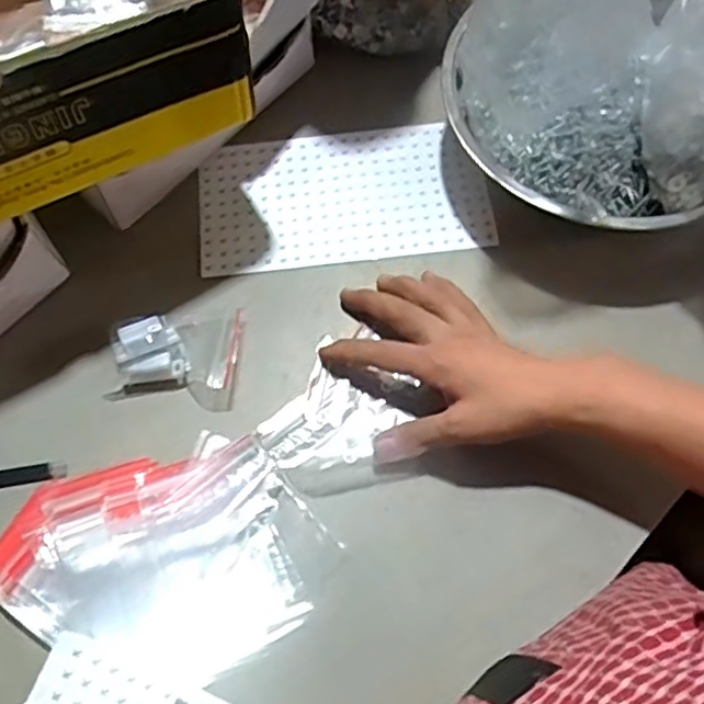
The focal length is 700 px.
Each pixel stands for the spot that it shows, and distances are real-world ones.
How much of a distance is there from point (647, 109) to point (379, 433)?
0.949ft

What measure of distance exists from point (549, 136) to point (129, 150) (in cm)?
28.8

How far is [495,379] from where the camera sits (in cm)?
43.2

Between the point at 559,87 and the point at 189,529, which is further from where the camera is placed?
the point at 559,87

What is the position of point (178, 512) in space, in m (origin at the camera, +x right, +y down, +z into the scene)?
(-0.112, 0.103, 0.453)

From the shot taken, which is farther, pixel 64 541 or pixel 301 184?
pixel 301 184

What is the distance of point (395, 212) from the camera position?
56.4 centimetres

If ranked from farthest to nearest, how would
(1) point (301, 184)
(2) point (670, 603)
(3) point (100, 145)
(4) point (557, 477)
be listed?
1. (1) point (301, 184)
2. (4) point (557, 477)
3. (3) point (100, 145)
4. (2) point (670, 603)

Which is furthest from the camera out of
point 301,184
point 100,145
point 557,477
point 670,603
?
point 301,184

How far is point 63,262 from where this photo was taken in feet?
1.737

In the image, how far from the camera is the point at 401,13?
63.1cm

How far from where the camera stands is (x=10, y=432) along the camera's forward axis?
1.618 ft

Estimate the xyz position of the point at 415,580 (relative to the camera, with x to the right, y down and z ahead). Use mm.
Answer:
(41, 149, 457)

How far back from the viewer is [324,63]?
2.069 ft

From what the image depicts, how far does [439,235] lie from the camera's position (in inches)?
21.75

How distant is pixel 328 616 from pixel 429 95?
419mm

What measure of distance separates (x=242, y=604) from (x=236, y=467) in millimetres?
88

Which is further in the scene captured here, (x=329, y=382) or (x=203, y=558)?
(x=329, y=382)

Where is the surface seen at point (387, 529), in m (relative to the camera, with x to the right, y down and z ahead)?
(0.024, 0.118, 0.467)

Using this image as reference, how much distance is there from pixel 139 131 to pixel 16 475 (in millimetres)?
245

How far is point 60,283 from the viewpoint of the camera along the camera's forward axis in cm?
52.9

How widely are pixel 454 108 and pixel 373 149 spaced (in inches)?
3.65

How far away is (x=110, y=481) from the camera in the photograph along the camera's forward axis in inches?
17.71
